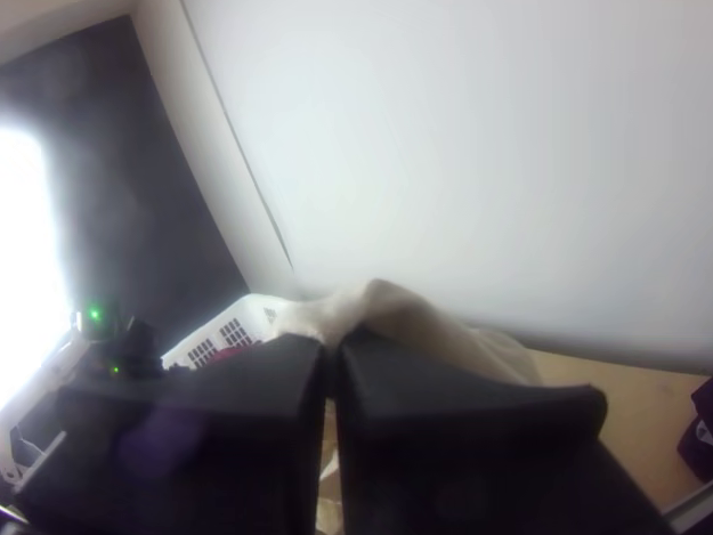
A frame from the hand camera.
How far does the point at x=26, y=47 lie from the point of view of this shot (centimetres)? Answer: I'd estimate 100.6 centimetres.
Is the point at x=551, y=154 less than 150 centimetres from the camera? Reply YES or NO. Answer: YES
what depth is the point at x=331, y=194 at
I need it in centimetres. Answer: Roughly 109.5 centimetres from the viewpoint.
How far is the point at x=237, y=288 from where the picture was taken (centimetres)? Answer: Its depth is about 200.9 centimetres.
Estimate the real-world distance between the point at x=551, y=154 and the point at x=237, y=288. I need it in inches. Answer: About 68.3 inches apart.
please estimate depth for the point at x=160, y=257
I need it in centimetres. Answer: Estimated at 169.6 centimetres.
